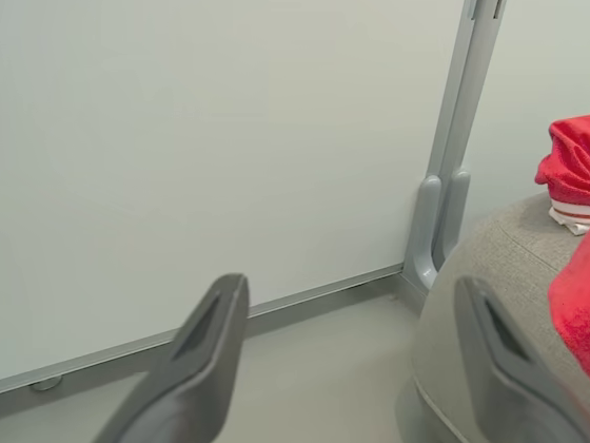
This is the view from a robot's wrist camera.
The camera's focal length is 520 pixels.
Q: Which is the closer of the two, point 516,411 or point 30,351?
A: Point 516,411.
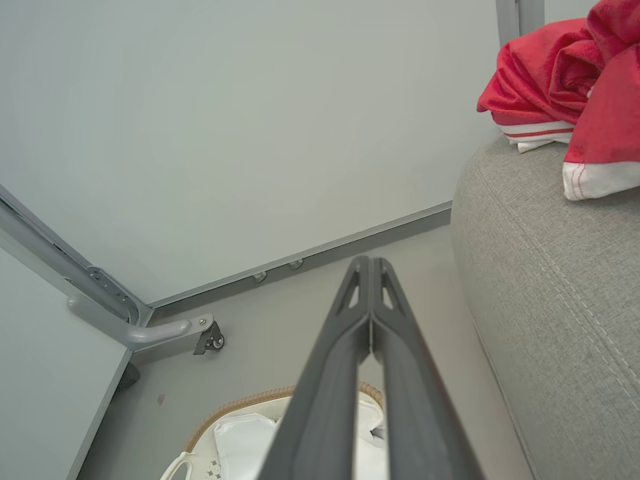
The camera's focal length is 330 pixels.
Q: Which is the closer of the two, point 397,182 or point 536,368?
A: Point 536,368.
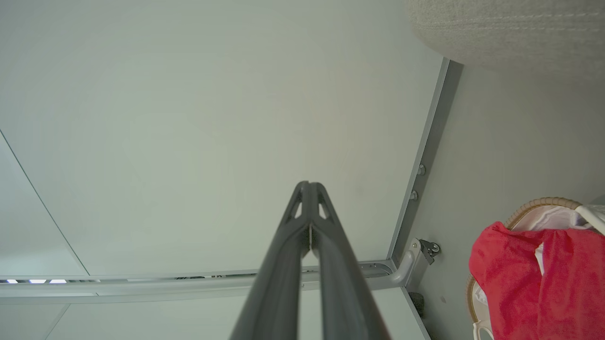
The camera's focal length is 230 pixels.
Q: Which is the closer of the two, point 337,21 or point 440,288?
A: Point 337,21.
